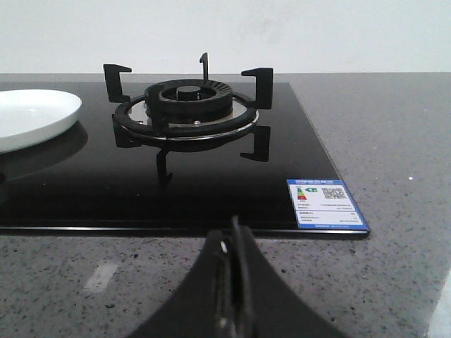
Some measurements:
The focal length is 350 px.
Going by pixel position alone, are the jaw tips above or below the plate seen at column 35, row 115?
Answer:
In the 2D image, the jaw tips are below the plate seen at column 35, row 115.
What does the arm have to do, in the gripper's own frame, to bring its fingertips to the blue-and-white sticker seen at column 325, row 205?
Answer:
The TCP reaches the blue-and-white sticker seen at column 325, row 205 after a tool-frame translation of 7.2 cm right, 5.1 cm down and 13.3 cm forward.
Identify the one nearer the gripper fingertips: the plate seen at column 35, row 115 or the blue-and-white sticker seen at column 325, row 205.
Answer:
Between the plate seen at column 35, row 115 and the blue-and-white sticker seen at column 325, row 205, the closer to the fingers is the blue-and-white sticker.
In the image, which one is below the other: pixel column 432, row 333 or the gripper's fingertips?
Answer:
In the image, pixel column 432, row 333 is below the gripper's fingertips.
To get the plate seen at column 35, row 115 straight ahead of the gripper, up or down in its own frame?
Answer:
In the gripper's own frame, pointing straight at the plate seen at column 35, row 115 requires the gripper to move down.
